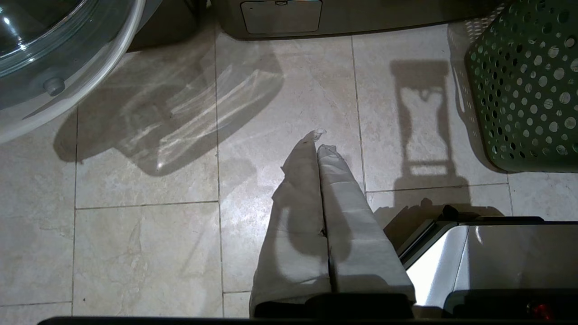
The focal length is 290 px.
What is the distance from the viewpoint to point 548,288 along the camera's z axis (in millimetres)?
408

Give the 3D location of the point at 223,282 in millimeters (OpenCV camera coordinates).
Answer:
(-146, 263, 654)

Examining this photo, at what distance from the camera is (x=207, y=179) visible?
682mm

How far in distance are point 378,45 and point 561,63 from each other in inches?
14.41

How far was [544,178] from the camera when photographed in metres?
0.680

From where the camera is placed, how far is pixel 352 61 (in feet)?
2.348

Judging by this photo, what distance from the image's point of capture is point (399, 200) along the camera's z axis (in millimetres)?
676

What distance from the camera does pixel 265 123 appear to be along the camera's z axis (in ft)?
2.289

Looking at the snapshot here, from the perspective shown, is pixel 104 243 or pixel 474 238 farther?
pixel 104 243

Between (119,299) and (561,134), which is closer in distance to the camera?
(561,134)

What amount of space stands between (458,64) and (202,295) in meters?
0.816

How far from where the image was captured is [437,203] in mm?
675

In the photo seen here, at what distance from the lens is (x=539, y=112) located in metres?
0.500

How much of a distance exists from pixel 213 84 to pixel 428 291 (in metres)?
0.612

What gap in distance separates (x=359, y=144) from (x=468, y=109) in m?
0.281

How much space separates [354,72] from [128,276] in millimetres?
710

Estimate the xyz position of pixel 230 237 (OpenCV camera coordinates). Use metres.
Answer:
(-0.132, 0.164, 0.666)

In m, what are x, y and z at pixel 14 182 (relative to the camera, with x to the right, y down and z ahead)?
(-0.643, 0.040, 0.682)

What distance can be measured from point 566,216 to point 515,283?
420mm

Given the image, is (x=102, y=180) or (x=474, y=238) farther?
(x=102, y=180)

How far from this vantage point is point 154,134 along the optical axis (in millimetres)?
694
